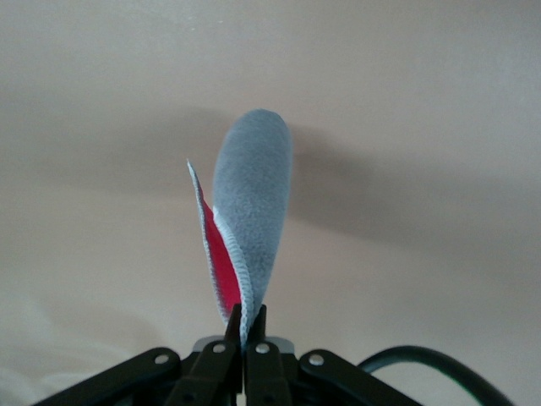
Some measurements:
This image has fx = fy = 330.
What's the z-distance of the towel from the camera? I need it in centimetres. Answer in a sentence.
I'd estimate 15.4cm.
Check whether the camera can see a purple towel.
no
Give me the depth of the surface at column 500, row 374. I need it in centimetres. Tell me briefly.
Somewhere near 62.6cm.
